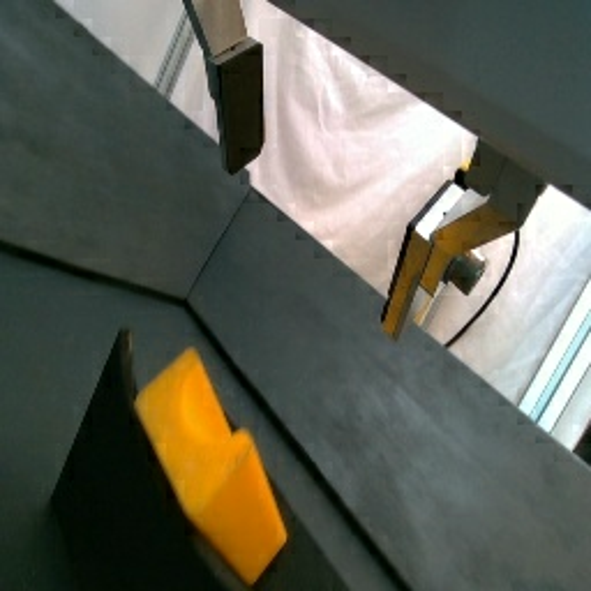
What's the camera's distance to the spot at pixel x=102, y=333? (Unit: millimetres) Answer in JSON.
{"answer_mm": 309}
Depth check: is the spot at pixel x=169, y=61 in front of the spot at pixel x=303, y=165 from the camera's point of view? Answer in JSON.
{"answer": false}
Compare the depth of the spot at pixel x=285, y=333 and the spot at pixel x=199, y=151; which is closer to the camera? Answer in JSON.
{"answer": "spot at pixel x=285, y=333"}
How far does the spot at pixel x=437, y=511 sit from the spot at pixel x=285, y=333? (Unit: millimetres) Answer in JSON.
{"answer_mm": 211}
